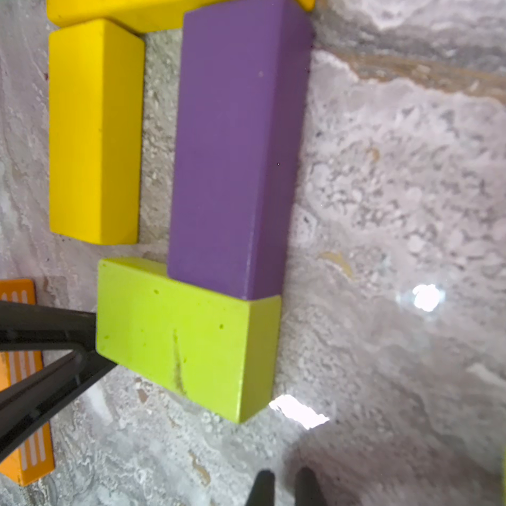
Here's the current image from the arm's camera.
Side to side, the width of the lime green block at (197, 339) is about 1 inch.
